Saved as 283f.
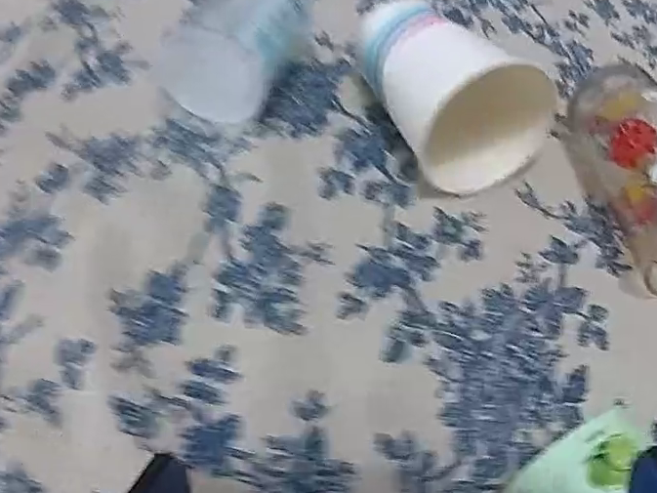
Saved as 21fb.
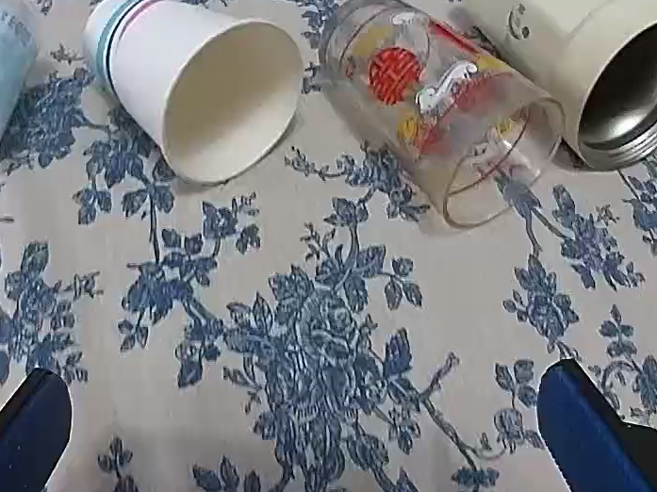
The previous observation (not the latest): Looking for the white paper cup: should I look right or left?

Right.

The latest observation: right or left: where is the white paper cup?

Left.

